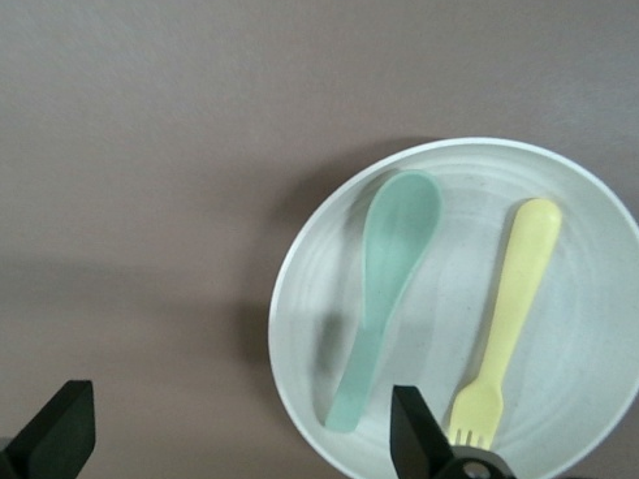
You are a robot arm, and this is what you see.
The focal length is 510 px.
1. Relative to the fork @ [513, 307], which way, right or left in the camera view, is the gripper's sideways misalignment? Return JSON.
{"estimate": "left"}
2. Taking rightward in the camera view as positive, is the sideways position of the fork @ [513, 307] minus that of the gripper negative or positive? Return JSON.
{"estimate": "positive"}
